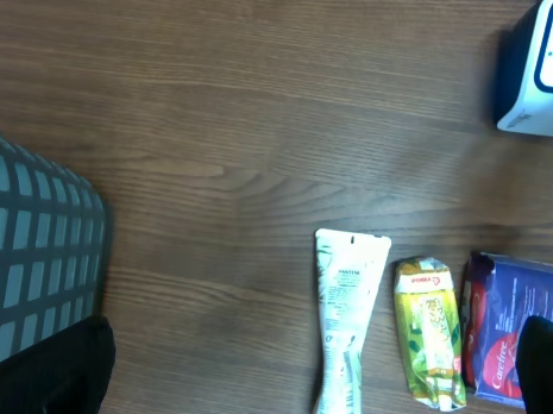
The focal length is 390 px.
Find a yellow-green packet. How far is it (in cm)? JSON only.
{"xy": [425, 299], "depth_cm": 36.5}
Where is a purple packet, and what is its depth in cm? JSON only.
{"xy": [517, 289], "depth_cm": 35.1}
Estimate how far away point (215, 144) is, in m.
0.42
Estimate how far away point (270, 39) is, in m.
0.43
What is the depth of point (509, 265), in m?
0.36
